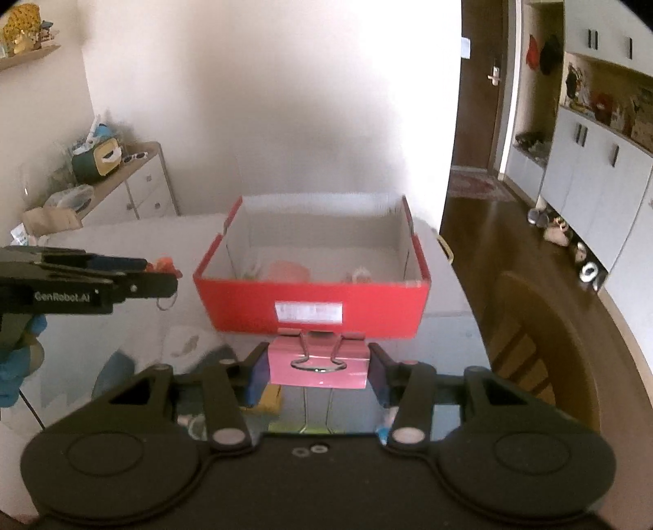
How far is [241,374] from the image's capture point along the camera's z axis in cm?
10.0

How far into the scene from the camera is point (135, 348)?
1.301ft

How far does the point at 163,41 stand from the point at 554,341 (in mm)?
1524

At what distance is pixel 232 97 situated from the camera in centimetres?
102.7

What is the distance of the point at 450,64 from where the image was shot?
2.894ft

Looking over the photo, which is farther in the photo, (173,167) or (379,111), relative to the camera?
(173,167)

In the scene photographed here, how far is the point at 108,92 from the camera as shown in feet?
3.090

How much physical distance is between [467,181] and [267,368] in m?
2.869

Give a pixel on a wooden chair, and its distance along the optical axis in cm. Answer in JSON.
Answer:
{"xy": [542, 347], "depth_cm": 38.1}

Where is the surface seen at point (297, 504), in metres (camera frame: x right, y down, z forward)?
(-0.003, 0.036, 0.039)

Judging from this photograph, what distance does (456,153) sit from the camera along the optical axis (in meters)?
2.561

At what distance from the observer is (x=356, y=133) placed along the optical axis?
3.682ft

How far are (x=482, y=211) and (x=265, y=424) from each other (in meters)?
2.367

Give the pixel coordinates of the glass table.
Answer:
(449, 350)

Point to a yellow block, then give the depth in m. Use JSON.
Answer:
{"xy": [272, 401], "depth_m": 0.306}

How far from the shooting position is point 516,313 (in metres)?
0.442

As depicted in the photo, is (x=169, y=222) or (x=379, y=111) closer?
(x=169, y=222)

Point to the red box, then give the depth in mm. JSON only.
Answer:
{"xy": [310, 302], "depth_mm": 350}

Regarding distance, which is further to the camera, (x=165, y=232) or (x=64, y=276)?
(x=165, y=232)

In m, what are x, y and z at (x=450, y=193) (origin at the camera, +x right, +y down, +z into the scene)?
(1.095, -0.696, 2.290)

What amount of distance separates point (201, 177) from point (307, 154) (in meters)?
0.503

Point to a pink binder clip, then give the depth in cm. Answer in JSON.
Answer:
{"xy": [318, 366], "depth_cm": 12.7}
